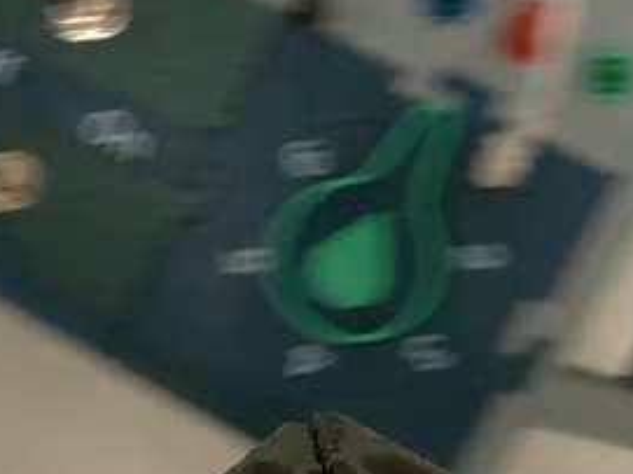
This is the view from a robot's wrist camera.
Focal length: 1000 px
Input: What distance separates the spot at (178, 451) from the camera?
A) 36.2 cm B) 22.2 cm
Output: A)
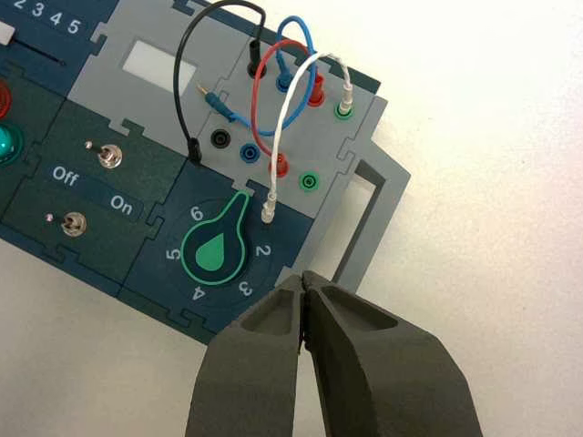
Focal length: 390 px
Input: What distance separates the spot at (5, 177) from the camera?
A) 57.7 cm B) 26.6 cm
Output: B)
